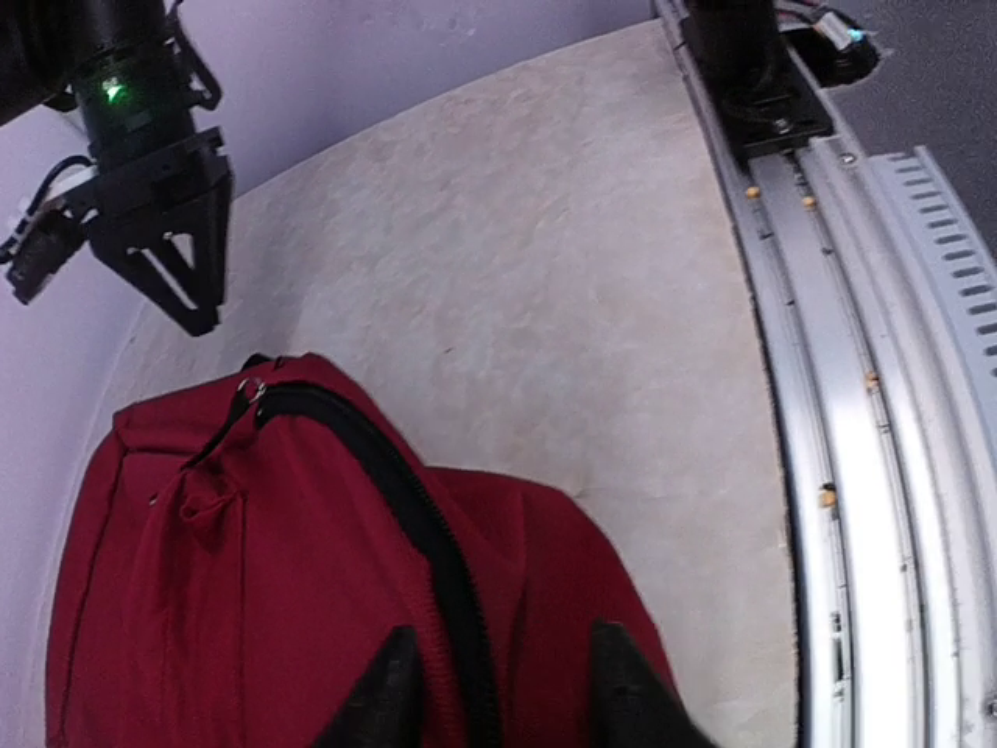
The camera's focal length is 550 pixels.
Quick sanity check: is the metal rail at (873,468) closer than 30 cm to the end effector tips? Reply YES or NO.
YES
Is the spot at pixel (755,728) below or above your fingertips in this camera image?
below
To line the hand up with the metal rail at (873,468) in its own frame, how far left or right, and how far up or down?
right: 14.8 cm and down: 2.7 cm
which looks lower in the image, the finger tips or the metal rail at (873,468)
the finger tips
